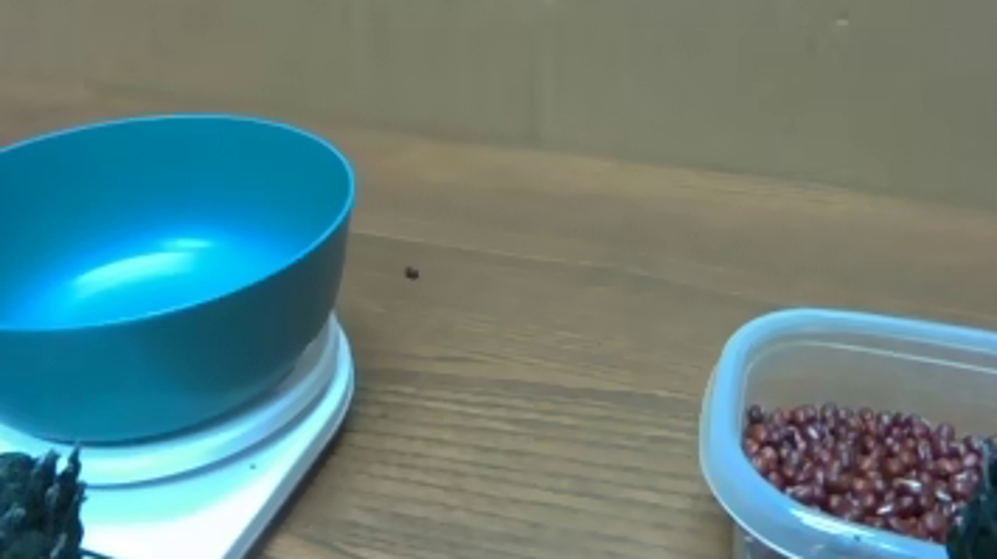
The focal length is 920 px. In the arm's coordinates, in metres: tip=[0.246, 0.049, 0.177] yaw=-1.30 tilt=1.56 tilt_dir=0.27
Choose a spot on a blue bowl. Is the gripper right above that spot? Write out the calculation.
Blue bowl: at (105, 268)
Spot straight below the gripper: below the image
Gap right in the image ≈ -0.181 m
Gap up in the image ≈ 0.270 m
Image right, in the arm's axes = (cos(yaw), sin(yaw)) = (cos(-1.30), sin(-1.30)) = (0.267, -0.964)
Image up, in the arm's axes = (-sin(yaw), cos(yaw)) = (0.964, 0.267)
Move = gap right × image right + gap up × image up = -0.181 × (0.267, -0.964) + 0.270 × (0.964, 0.267) = (0.212, 0.247) m
Goal = tip + move = (0.246, 0.049) + (0.212, 0.247) = (0.458, 0.296) m
Distance to move = √(0.212² + 0.247²) = 0.326 m
Lined up (within 0.02 m)? 0.326 ≥ 0.02, so no
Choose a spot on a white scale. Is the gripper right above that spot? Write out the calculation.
White scale: at (186, 492)
Spot straight below the gripper: below the image
Gap right in the image ≈ -0.112 m
Gap up in the image ≈ 0.164 m
Image right, in the arm's axes = (cos(yaw), sin(yaw)) = (cos(-1.30), sin(-1.30)) = (0.267, -0.964)
Image up, in the arm's axes = (-sin(yaw), cos(yaw)) = (0.964, 0.267)
Move = gap right × image right + gap up × image up = -0.112 × (0.267, -0.964) + 0.164 × (0.964, 0.267) = (0.128, 0.152) m
Goal = tip + move = (0.246, 0.049) + (0.128, 0.152) = (0.374, 0.201) m
Distance to move = √(0.128² + 0.152²) = 0.199 m
Lined up (within 0.02 m)? 0.199 ≥ 0.02, so no
